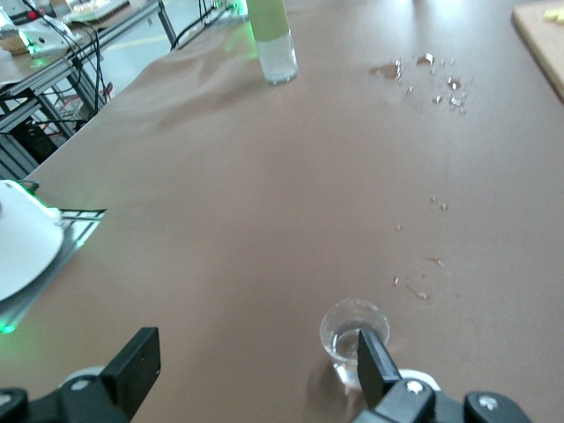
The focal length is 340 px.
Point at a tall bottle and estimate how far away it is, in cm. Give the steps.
Pixel: (267, 13)
Opposite edges: (255, 43), (290, 36)
Size in pixels = sqrt((290 - 255)**2 + (43 - 36)**2) = 36 px
True size ~ 6.8 cm
Distance from the camera = focal length * true size / size in pixels = 340 * 6.8 / 36 = 64.2 cm
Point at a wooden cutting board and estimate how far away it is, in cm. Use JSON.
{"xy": [543, 35], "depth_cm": 55.5}
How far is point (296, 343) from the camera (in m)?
0.30
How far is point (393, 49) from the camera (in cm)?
68.7
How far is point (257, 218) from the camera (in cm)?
43.0
